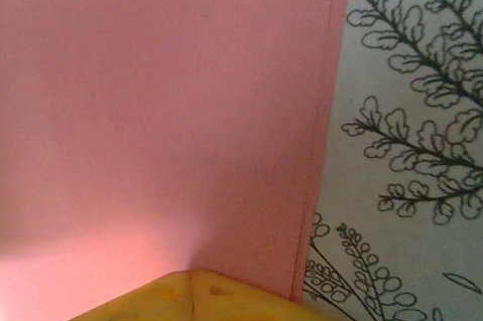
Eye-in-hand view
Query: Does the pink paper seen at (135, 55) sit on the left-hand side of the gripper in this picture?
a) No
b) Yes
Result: b) Yes
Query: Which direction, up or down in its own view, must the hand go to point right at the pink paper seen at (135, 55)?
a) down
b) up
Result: b) up
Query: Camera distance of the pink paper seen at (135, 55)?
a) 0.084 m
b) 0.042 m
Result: a) 0.084 m
